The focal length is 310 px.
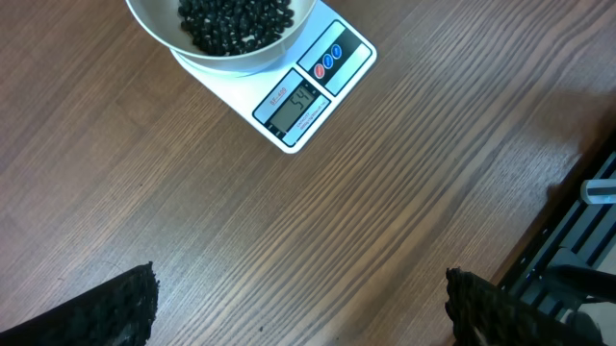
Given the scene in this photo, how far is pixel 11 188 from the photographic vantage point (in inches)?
12.98

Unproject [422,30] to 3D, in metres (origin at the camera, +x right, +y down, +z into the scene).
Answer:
(0.130, -0.167, 0.360)

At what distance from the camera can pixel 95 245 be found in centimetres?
32.7

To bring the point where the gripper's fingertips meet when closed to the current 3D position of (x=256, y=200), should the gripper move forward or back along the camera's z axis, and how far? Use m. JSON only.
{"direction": "forward", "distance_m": 0.241}

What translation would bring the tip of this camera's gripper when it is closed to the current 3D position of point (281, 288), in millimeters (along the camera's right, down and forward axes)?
(-29, 88, 234)

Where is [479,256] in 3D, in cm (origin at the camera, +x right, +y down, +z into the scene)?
(18.6, 9.0, 34.0)

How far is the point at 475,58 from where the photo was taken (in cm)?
35.9

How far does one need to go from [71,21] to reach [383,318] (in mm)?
476

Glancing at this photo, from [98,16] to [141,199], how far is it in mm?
214

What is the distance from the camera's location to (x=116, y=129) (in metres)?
0.339

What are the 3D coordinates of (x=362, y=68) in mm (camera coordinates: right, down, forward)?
(57, -114, 337)

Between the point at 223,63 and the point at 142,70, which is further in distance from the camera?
the point at 142,70

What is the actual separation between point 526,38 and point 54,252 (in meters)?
0.578

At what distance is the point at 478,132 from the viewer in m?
0.352

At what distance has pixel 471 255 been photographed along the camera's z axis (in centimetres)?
34.0

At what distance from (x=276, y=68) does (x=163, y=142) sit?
14.7 centimetres

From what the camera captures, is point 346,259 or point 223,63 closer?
point 223,63

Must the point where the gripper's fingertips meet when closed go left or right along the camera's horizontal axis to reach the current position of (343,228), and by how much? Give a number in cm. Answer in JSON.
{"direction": "right", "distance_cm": 3.7}

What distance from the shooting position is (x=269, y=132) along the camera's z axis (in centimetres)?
32.4

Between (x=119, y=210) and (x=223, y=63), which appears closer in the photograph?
(x=223, y=63)

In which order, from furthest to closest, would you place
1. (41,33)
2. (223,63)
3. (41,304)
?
(41,33) → (41,304) → (223,63)

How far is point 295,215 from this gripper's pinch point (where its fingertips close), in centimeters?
24.2

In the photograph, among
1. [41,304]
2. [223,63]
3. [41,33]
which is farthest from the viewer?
[41,33]

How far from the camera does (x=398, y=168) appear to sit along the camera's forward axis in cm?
34.5

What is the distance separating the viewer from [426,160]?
0.347 metres

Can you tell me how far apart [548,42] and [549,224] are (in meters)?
0.213

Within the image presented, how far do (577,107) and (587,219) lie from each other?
13.1 centimetres
